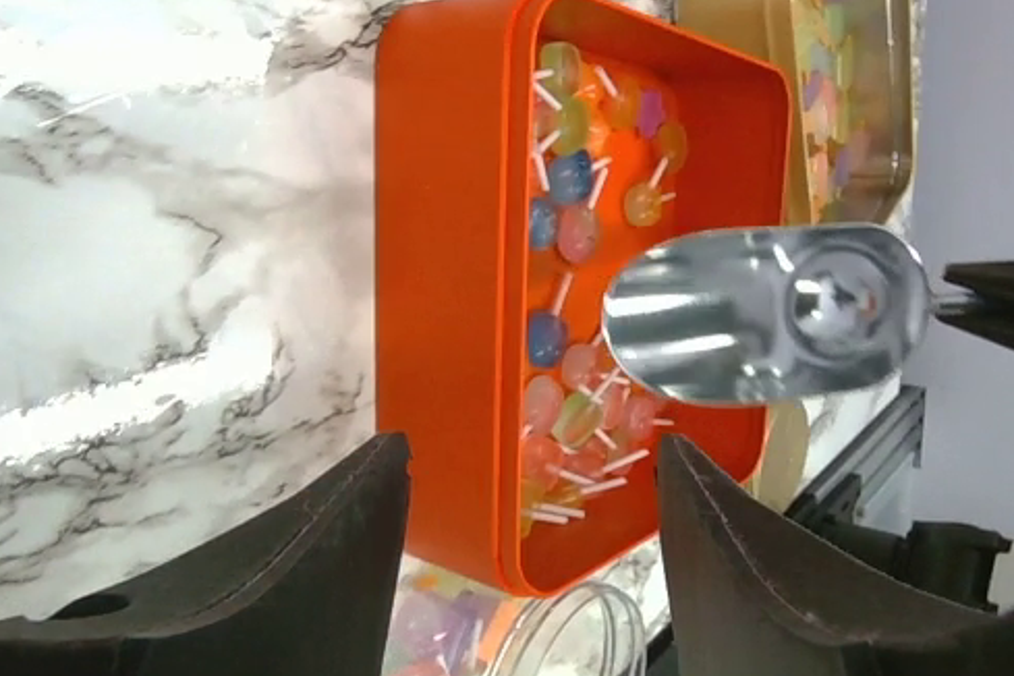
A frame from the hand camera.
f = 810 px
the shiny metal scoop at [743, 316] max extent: 11 cm
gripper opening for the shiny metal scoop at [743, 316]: 6 cm
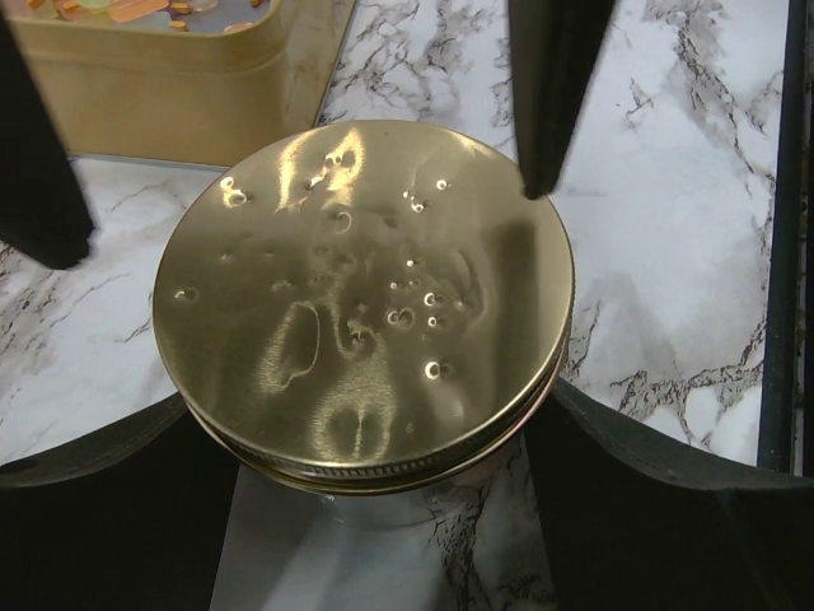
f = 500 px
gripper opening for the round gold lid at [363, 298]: 8 cm
